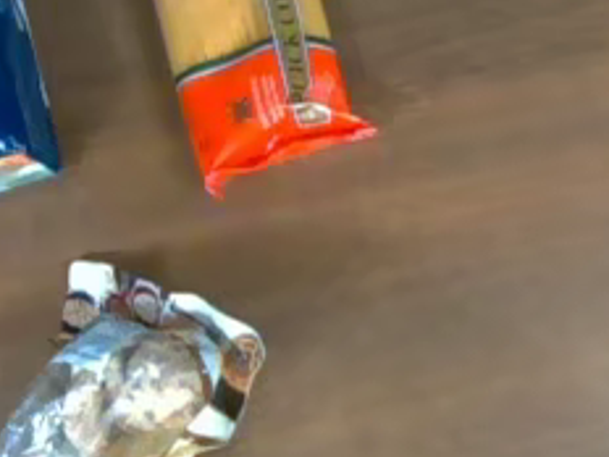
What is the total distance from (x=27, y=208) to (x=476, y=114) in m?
0.236

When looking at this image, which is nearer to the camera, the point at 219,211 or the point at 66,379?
the point at 66,379

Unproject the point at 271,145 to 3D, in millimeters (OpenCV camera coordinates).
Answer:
(-14, -40, 422)

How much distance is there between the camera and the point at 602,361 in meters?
0.422

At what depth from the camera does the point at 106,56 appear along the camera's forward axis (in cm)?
46.8

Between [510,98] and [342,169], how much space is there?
9.7cm

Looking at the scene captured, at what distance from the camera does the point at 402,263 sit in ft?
1.439

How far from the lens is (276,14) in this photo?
1.404 feet

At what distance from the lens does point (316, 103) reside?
41.7 centimetres

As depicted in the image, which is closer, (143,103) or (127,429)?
(127,429)

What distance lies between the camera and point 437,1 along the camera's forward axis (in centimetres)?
45.7

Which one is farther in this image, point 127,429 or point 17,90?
point 17,90

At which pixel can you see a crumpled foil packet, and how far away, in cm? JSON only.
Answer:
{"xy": [106, 434], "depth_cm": 39.1}

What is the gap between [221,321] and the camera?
39.0cm

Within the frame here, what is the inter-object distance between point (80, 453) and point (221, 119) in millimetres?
164

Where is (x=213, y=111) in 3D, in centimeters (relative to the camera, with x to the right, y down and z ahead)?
(-4.2, -5.7, 42.4)

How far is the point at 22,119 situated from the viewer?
0.421 metres

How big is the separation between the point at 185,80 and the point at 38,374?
163 millimetres
